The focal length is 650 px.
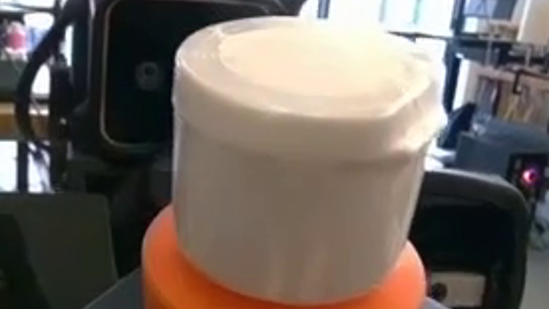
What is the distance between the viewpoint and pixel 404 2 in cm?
479.8

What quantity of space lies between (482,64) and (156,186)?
4275 millimetres

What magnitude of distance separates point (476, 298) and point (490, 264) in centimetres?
1.1

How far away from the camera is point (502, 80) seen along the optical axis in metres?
3.980

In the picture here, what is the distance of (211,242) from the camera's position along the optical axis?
5.7 centimetres

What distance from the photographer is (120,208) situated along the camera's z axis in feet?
0.548

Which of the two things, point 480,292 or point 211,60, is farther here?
point 480,292

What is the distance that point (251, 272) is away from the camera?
0.186 feet

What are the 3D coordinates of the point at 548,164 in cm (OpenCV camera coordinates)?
(144.4, 5.8, 361.8)

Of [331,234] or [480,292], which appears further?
[480,292]

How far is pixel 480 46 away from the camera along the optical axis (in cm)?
435.0

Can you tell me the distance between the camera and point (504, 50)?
4.185 m

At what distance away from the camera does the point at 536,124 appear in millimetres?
3955

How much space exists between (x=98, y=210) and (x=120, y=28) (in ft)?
0.169

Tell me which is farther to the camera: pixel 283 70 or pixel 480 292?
pixel 480 292

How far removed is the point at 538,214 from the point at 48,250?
3.864m

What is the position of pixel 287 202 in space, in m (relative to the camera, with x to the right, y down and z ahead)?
(0.001, 0.004, 0.053)

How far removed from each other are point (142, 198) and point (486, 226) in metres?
0.096

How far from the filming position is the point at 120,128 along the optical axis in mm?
171

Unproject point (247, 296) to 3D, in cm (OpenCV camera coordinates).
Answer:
(-0.3, 1.3, 6.0)

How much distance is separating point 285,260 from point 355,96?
1.5cm
